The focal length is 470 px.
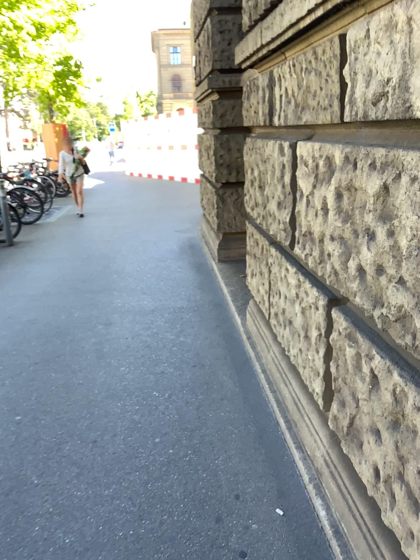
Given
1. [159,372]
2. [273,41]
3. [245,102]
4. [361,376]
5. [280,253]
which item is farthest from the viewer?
[159,372]

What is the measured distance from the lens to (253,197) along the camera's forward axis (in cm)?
264

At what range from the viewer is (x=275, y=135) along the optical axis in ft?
7.04

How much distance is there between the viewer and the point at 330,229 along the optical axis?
1.51 meters

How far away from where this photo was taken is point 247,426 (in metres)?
2.26

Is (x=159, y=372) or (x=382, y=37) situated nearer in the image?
(x=382, y=37)

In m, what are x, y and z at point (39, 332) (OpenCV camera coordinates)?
(-1.31, 0.41, 3.59)

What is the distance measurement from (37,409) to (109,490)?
83 cm

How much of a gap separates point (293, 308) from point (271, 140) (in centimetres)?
81

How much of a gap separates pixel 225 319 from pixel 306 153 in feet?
6.72

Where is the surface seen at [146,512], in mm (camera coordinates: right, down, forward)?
(-246, 893, 1800)

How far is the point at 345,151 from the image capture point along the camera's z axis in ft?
4.32

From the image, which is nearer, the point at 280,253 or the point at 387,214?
the point at 387,214

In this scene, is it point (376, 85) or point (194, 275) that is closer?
point (376, 85)

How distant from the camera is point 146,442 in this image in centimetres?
221

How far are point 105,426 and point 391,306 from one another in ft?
5.59

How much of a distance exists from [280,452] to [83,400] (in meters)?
1.15

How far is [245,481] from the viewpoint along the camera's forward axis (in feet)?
6.29

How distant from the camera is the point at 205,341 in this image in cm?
322

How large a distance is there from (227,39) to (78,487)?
370 cm

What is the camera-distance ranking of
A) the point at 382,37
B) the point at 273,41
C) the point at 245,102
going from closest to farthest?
1. the point at 382,37
2. the point at 273,41
3. the point at 245,102

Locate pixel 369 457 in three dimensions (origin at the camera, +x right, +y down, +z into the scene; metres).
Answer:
(0.45, 0.50, 1.32)

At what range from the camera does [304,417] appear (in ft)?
6.52
